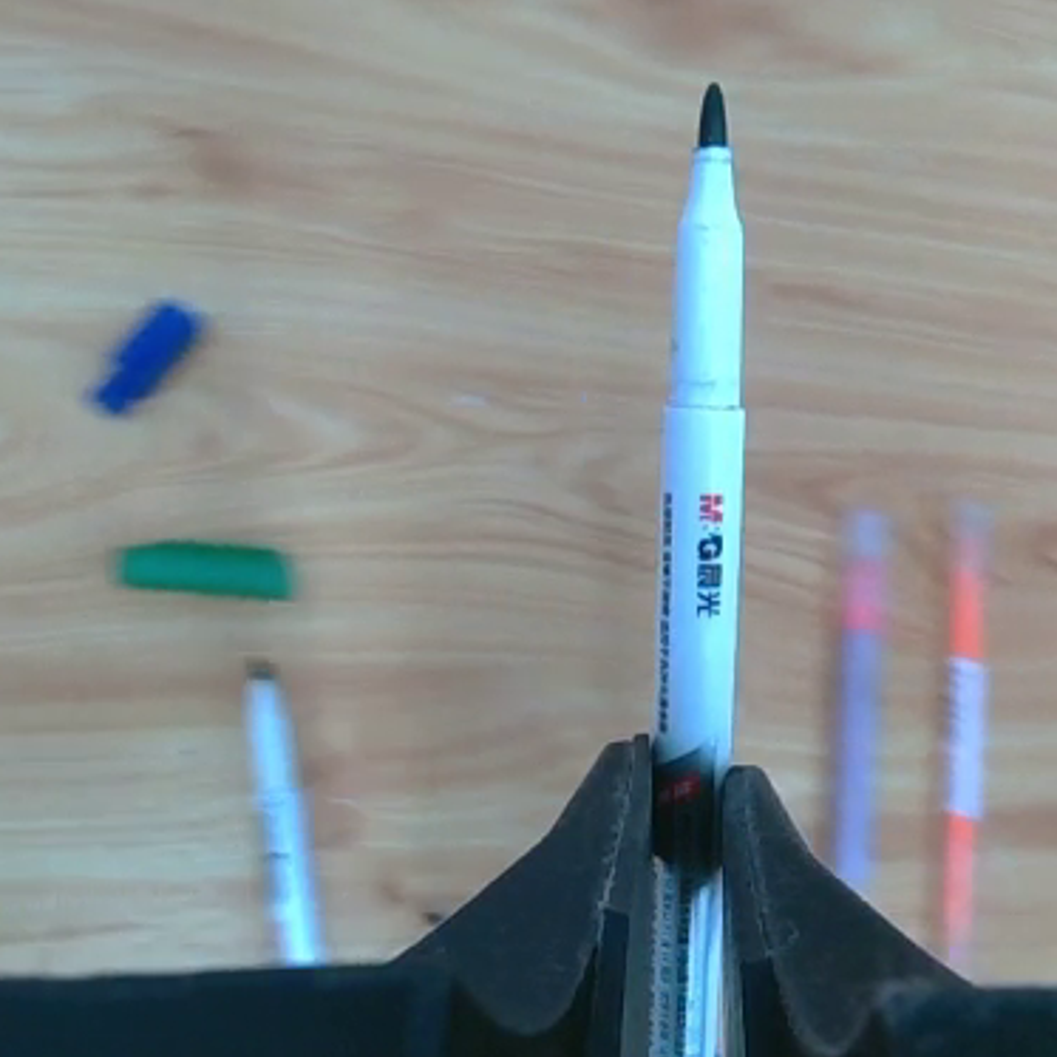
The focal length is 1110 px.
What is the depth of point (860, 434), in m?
0.362
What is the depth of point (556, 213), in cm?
34.4
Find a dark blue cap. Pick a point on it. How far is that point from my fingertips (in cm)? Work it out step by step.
Where the fingertips would meet: pixel (689, 777), depth ≈ 14.9 cm
Dark blue cap: pixel (157, 344), depth ≈ 28.6 cm
Forward = object depth − fingertip depth = 28.6 − 14.9 = 13.7 cm
Right of the fingertips ≈ -13.9 cm
Down from the fingertips ≈ -9.5 cm
Distance = √(forward² + right² + down²) = √(13.7² + (-13.9)² + (-9.5)²) = 21.7 cm
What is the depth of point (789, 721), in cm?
33.4
